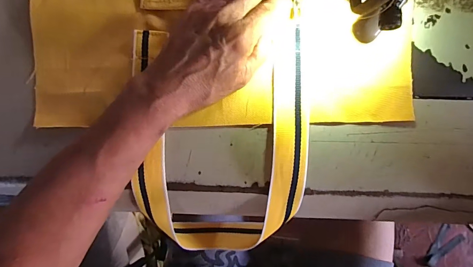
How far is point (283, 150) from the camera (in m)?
0.290
